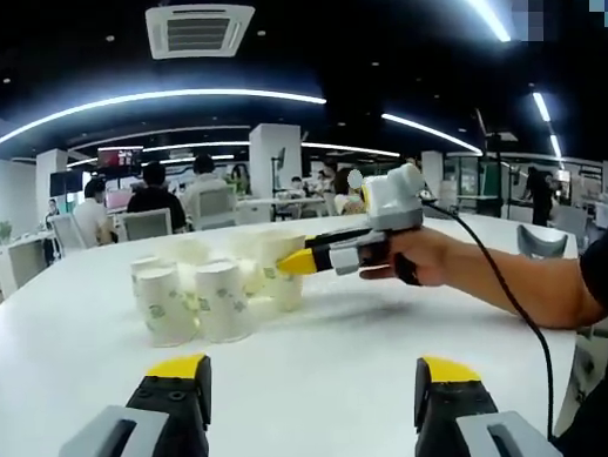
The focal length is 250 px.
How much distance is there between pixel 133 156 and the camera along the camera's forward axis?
2.408 m

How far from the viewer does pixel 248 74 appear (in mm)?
2917

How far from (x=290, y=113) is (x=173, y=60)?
2716mm

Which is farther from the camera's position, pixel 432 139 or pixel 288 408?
pixel 432 139

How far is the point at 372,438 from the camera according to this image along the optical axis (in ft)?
0.400

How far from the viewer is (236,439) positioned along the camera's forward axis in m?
0.125

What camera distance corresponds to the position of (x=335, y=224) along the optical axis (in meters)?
1.045

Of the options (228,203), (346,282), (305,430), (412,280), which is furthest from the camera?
(228,203)

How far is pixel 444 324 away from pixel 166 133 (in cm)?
592.7

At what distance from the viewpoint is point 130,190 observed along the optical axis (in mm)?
2391

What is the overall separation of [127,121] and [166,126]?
934 mm

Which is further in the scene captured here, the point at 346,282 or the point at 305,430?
the point at 346,282

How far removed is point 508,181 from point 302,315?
4806 mm

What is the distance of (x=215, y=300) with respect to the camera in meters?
0.249

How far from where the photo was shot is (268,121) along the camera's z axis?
490.9 centimetres

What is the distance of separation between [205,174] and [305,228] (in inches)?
66.69

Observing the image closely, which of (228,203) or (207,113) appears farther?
(207,113)

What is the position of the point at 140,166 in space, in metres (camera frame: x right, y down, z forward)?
(-2.012, -0.796, 2.519)

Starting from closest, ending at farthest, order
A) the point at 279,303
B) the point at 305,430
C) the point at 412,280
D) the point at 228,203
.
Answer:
the point at 305,430 → the point at 412,280 → the point at 279,303 → the point at 228,203

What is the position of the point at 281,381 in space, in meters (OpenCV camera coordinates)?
(-0.022, 0.136, 0.193)

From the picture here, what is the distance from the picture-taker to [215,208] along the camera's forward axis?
2.362m

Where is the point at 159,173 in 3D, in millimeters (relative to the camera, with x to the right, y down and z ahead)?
(-1286, -507, 1910)

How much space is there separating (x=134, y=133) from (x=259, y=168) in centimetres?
308.7
